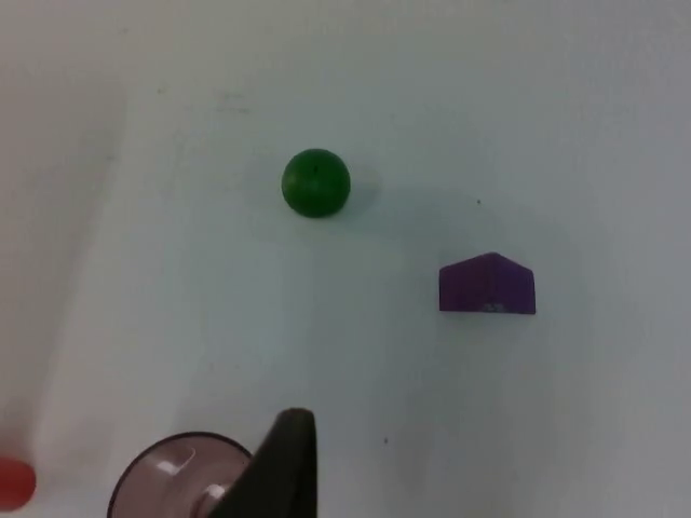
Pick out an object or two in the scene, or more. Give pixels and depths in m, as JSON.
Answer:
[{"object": "green ball", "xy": [315, 181], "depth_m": 0.410}, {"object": "purple triangular block", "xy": [487, 285], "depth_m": 0.386}]

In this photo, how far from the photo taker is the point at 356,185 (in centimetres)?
45.0

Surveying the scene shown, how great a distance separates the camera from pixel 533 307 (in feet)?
1.345

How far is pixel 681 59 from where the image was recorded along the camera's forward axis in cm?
48.8

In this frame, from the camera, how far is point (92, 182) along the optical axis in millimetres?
452

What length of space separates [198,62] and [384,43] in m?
0.140

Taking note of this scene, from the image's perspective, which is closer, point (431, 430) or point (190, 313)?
point (431, 430)

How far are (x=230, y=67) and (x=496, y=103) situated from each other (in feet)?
0.643

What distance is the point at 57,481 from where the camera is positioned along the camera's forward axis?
37.6cm

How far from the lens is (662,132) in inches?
18.25

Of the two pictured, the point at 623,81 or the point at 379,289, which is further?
the point at 623,81

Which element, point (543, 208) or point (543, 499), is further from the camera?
point (543, 208)

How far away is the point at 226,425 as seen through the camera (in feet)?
1.269

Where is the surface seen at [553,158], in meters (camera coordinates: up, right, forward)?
(0.083, 0.144, 0.456)

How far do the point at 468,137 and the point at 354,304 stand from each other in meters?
0.149

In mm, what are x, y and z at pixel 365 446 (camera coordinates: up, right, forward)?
(-98, 12, 381)

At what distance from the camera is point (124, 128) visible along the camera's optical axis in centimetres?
46.9

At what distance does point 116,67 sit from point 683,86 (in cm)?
41.4
